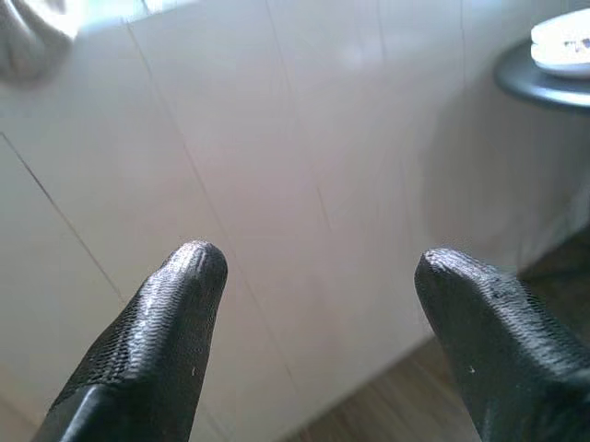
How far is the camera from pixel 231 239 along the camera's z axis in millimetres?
655

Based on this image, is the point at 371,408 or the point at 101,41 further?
the point at 371,408

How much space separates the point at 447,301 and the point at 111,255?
585mm

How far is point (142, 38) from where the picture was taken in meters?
0.484

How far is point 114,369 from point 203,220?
22.67 inches

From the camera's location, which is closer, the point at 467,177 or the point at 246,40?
the point at 246,40

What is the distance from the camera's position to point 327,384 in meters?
0.920

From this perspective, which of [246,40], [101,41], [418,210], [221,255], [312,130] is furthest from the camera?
[418,210]

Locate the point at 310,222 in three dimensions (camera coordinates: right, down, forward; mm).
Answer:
(26, 6, 721)

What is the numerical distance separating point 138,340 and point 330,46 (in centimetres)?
62.2

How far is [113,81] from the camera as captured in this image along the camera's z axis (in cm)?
48.7

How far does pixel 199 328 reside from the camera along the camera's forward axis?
8.0 cm

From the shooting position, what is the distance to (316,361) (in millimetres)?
874

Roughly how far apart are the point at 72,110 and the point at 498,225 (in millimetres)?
975

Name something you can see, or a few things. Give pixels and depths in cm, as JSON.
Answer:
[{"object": "desk", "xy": [545, 85], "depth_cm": 54.8}]

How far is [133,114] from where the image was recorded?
0.513 meters

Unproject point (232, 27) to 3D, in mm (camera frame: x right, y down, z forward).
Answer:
(-90, -271, 528)

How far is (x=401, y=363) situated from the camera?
98.4 cm
